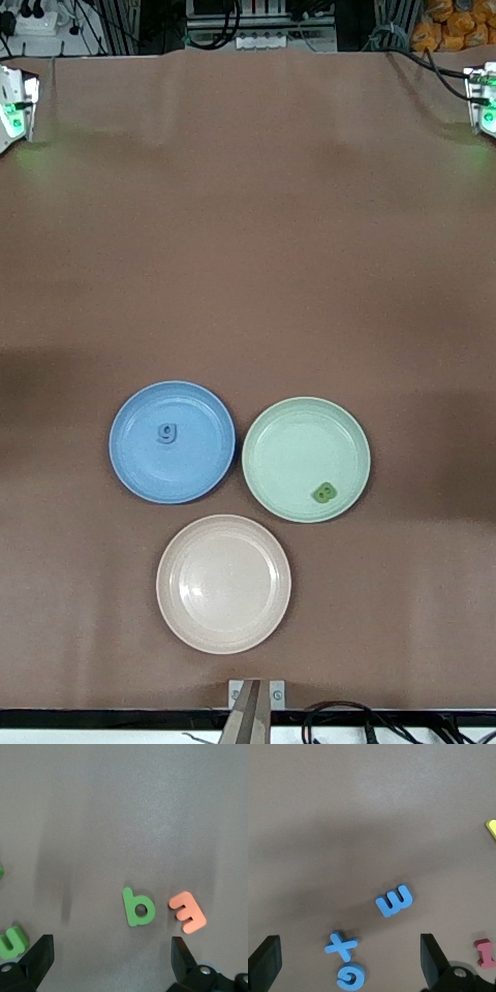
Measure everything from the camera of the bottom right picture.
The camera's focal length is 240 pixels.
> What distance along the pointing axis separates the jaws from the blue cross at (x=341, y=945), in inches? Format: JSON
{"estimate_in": 4}
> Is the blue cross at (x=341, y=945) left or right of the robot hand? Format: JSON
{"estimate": "left"}
